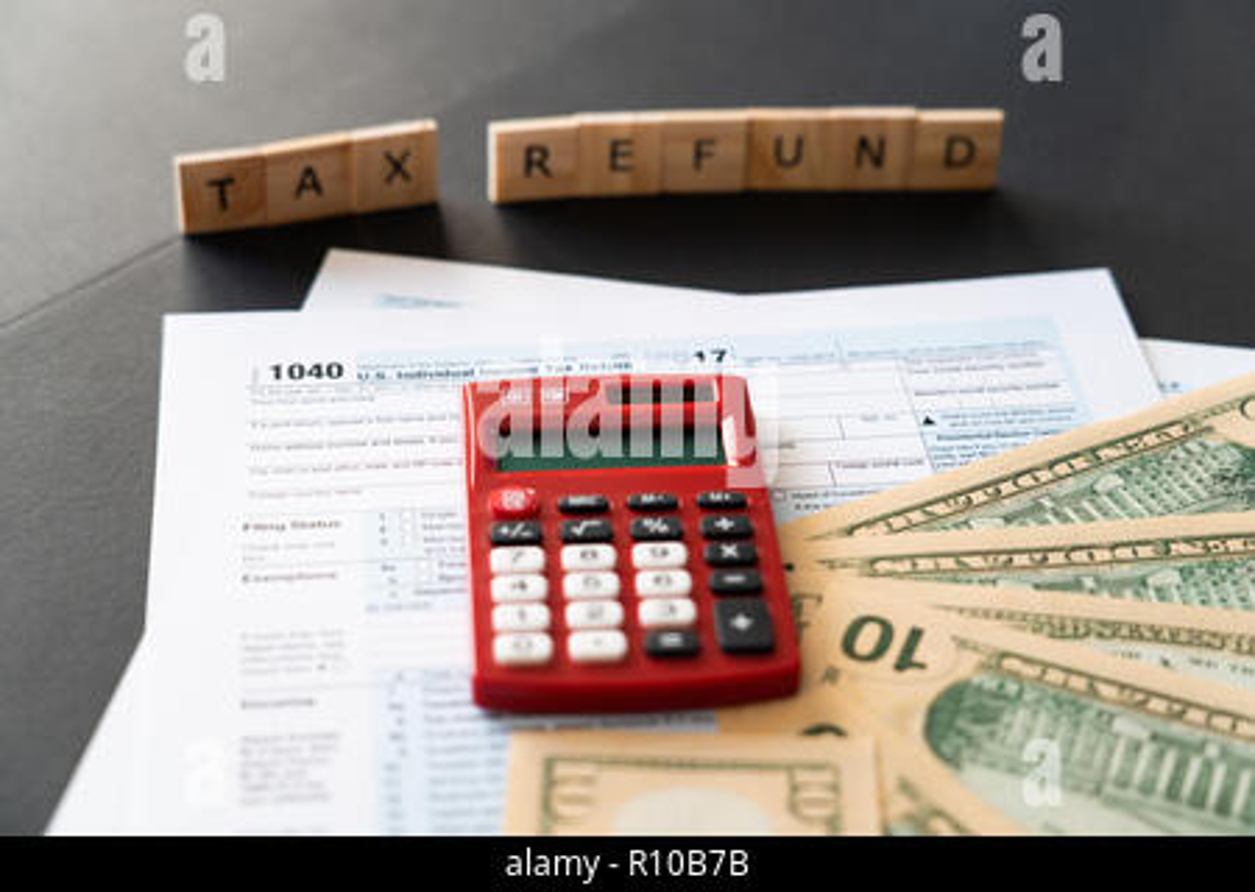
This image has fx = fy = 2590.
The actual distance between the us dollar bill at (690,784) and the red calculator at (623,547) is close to 55 millimetres.
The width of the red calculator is 63 millimetres.
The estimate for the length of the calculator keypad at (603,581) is 52 millimetres.
